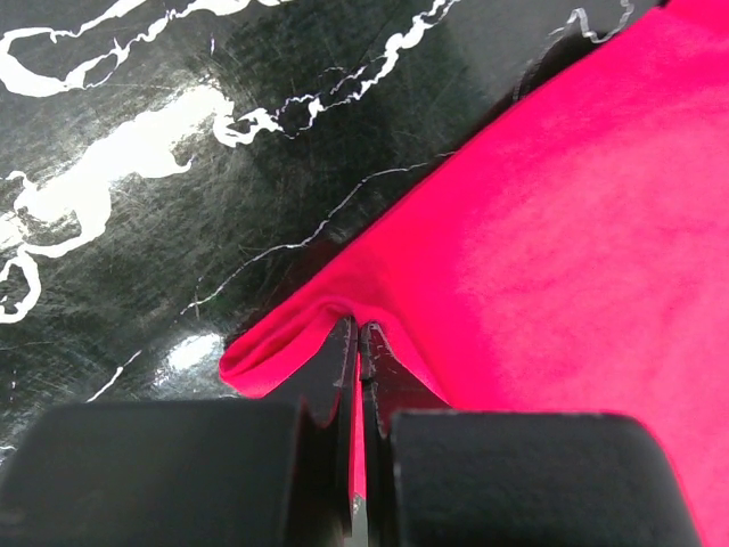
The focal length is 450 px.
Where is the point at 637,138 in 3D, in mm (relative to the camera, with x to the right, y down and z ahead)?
(118, -61, 192)

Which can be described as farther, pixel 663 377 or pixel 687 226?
pixel 663 377

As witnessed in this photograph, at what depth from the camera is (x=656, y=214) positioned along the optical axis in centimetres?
20.7

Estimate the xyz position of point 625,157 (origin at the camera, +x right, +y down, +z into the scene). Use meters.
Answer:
(0.114, -0.053, 0.194)

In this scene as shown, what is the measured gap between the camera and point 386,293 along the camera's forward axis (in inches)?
7.40

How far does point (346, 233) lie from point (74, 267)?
0.331 ft

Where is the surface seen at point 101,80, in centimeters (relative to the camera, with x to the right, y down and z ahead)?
(-8.7, -6.5, 14.5)

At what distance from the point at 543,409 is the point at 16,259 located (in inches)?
9.31

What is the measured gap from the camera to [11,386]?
0.547 feet

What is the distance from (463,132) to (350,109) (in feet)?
0.152

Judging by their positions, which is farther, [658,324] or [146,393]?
[658,324]

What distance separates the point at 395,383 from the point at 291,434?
0.060 m

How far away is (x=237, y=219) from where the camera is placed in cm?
16.7

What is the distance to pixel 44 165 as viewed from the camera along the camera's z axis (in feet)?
0.488

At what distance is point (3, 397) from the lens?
0.167m

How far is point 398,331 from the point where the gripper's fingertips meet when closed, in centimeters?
4.6

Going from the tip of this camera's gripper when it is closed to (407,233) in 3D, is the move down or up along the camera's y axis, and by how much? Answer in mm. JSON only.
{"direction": "up", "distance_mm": 37}

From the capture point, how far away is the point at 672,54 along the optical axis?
172 millimetres

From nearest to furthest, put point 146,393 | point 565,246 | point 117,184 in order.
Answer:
point 117,184, point 146,393, point 565,246

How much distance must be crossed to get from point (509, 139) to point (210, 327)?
5.52 inches

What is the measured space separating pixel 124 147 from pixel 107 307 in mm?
59

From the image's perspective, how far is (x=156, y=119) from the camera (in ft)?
0.498

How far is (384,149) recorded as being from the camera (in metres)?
0.172

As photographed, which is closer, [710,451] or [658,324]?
[658,324]

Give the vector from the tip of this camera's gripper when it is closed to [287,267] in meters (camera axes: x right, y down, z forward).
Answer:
(-0.029, -0.024, 0.028)

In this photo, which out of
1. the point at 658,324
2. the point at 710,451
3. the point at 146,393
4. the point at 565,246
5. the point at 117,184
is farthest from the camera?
the point at 710,451

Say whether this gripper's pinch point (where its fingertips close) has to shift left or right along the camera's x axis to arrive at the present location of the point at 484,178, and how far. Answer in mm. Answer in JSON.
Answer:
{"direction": "right", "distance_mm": 50}
